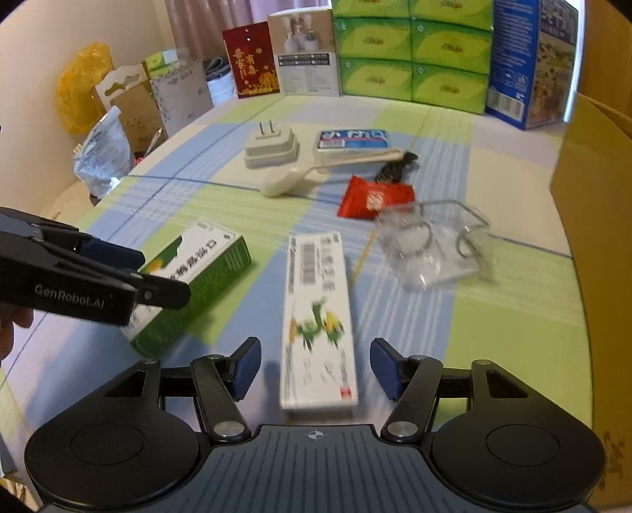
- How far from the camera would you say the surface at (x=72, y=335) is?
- 20.6 cm.
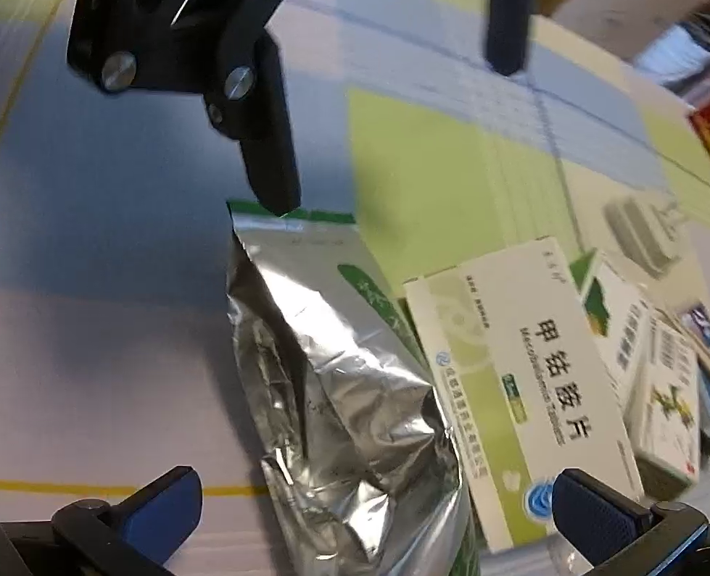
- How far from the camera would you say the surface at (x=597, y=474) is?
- 19.4 cm.
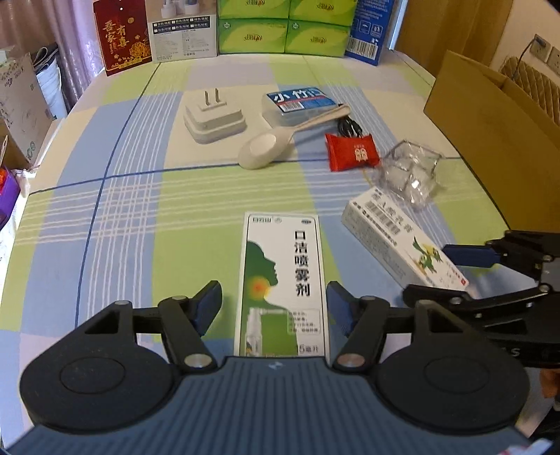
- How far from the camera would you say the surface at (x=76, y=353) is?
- 5.0 cm.
